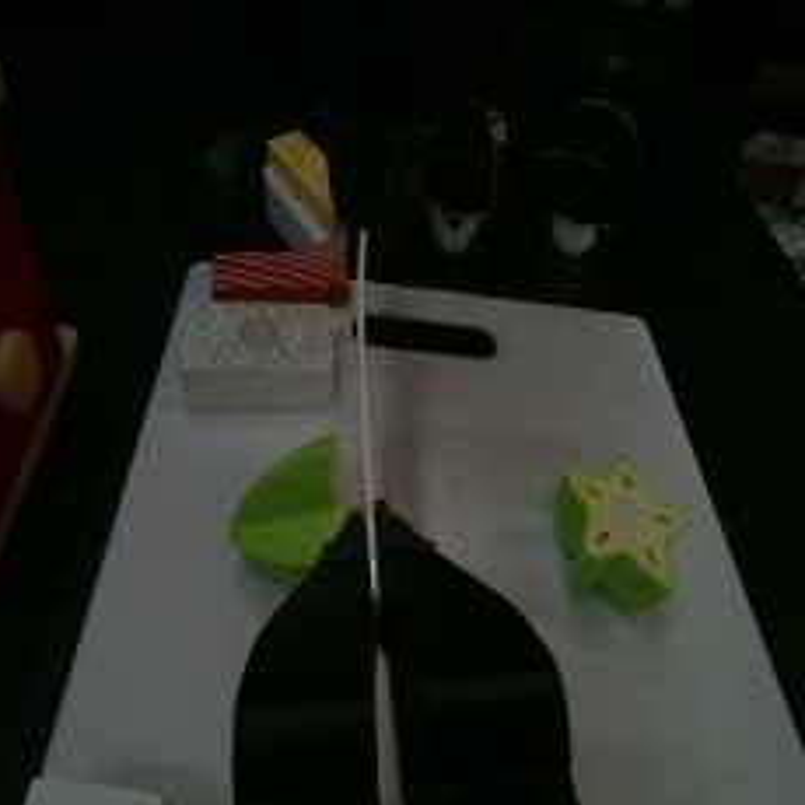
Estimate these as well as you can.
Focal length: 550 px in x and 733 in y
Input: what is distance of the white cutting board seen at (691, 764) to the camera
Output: 8.3 inches
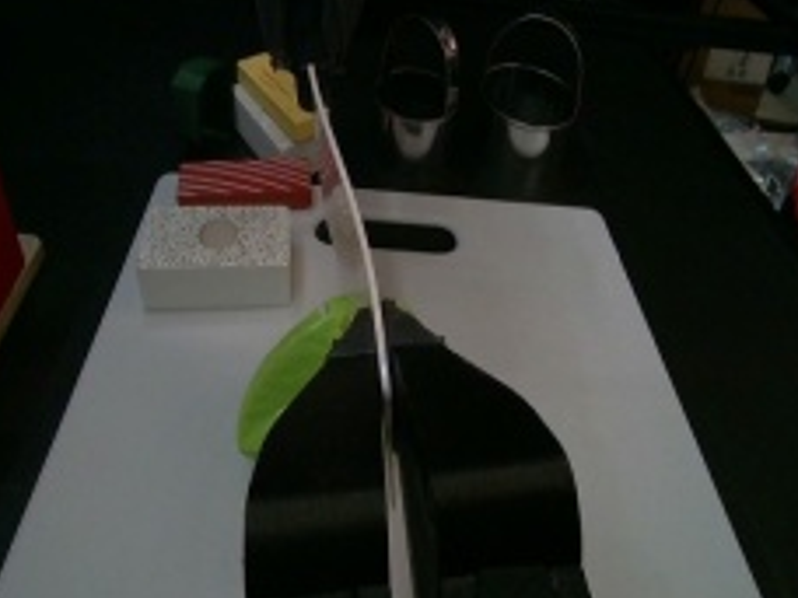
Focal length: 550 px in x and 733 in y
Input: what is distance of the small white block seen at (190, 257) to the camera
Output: 11.0 inches
